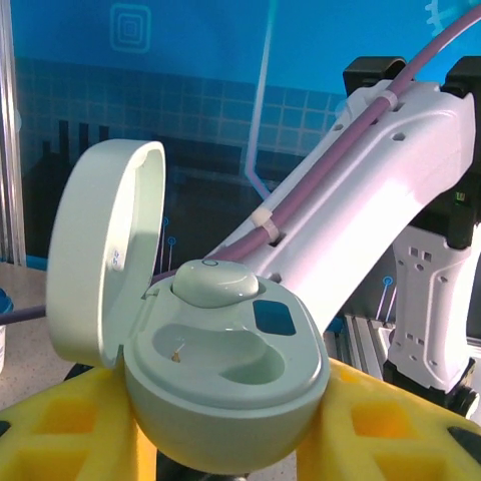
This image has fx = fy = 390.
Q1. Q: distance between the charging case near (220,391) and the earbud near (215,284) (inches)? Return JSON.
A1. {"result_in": 1.2}

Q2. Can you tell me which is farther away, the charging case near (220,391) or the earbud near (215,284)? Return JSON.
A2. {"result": "earbud"}

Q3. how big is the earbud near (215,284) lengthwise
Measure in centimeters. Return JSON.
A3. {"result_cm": 2.2}

